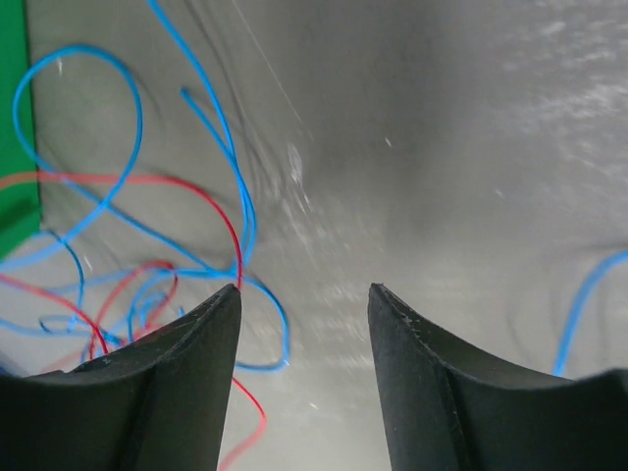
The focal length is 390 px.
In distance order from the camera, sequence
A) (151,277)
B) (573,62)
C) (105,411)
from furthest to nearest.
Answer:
(151,277), (573,62), (105,411)

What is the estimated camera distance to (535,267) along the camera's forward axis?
0.15m

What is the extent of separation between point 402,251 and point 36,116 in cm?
18.0

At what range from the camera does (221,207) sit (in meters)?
0.18

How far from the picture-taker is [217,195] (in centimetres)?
17.7

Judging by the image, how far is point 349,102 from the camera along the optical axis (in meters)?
0.13

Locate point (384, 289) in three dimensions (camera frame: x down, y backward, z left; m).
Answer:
(0.018, -0.135, -0.025)

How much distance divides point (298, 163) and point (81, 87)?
0.10 m

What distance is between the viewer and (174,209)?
0.623ft

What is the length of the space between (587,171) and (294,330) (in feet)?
0.52

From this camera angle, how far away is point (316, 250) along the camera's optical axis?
179 mm

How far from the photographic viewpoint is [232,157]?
0.15 meters

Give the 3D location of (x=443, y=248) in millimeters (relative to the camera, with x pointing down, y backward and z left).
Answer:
(4, -158, -53)

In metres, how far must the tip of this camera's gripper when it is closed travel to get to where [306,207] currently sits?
0.04

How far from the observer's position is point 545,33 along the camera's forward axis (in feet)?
0.35

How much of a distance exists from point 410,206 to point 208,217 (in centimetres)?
9.6

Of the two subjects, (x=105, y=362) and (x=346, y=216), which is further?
(x=346, y=216)

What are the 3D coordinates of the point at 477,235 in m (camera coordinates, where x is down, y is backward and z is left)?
(-0.001, -0.150, -0.064)

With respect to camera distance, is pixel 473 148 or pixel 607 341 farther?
pixel 607 341

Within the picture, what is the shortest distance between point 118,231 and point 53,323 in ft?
0.51

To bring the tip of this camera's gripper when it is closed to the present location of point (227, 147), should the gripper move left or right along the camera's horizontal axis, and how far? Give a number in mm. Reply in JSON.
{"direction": "left", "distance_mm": 32}

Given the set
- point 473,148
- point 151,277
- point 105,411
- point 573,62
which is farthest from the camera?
point 151,277

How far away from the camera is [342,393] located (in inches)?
9.65

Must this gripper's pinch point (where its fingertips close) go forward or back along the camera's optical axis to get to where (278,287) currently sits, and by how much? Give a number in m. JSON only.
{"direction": "forward", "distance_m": 0.053}

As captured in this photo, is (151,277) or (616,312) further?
(151,277)

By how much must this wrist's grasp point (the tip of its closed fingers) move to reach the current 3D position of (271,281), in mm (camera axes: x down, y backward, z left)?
(2, -52, 18)

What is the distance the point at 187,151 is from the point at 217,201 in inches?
1.02
